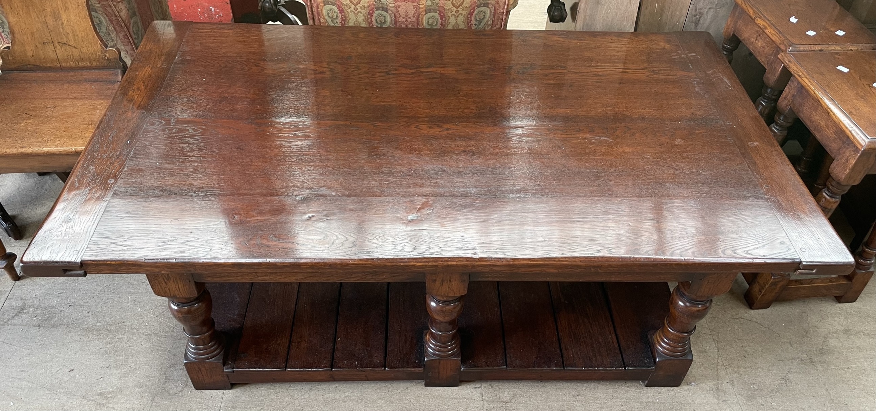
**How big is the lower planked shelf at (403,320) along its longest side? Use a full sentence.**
End to end, the lower planked shelf at (403,320) spans about 3.1 ft.

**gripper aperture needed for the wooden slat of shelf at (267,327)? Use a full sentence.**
A gripper closing on the wooden slat of shelf at (267,327) needs an opening of about 0.3 ft.

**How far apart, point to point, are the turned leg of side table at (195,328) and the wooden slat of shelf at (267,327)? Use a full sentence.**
distance from the turned leg of side table at (195,328) to the wooden slat of shelf at (267,327) is roughly 0.6 ft

